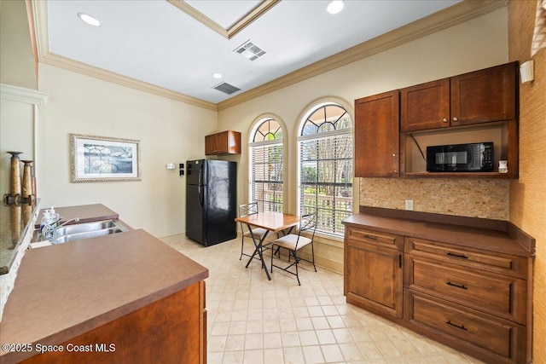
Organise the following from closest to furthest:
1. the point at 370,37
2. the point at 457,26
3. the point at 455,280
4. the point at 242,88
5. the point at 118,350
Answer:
the point at 118,350 → the point at 455,280 → the point at 457,26 → the point at 370,37 → the point at 242,88

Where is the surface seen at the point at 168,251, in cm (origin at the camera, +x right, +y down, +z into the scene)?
(-65, 43, 131)

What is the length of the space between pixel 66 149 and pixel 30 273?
305 cm

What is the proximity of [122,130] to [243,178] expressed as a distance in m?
2.30

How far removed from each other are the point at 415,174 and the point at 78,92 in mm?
4711

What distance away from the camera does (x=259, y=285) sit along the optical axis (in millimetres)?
2689

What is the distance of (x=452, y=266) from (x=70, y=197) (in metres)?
4.75

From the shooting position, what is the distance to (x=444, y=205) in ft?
7.19

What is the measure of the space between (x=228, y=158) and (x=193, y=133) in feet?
2.99

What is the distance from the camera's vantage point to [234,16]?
2.32 metres

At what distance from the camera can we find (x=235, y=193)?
4.56 meters

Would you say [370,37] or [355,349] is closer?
[355,349]

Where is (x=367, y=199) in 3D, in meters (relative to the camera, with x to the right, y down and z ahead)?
(1.22, 0.22, 2.73)

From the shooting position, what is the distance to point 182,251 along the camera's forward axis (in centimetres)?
381

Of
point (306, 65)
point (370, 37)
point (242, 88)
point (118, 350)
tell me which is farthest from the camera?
point (242, 88)

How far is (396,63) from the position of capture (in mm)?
2518

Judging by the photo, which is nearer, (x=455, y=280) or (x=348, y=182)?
(x=455, y=280)

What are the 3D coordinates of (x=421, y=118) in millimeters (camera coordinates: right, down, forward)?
(1472, -636, 2102)

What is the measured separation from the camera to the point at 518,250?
4.84ft

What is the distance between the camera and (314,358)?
1643 millimetres

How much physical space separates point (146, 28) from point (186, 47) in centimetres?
48

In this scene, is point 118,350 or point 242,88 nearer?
point 118,350

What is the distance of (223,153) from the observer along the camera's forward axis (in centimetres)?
446
